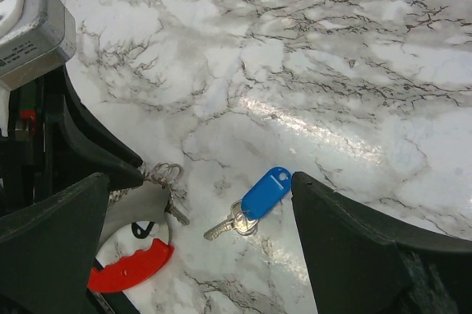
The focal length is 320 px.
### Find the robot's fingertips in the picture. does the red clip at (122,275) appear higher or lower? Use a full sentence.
In the picture, the red clip at (122,275) appears lower than the robot's fingertips.

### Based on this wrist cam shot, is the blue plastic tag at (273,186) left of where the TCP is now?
No

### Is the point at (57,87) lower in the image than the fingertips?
No.

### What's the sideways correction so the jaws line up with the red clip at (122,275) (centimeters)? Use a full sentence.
Measured sideways from the fingers, the position of the red clip at (122,275) is 7.9 cm to the left.

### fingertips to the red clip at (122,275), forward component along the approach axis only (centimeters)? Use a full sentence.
The remaining forward travel before the fingers are even with the red clip at (122,275) is 1.8 cm.

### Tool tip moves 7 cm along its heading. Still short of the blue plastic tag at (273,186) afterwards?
No

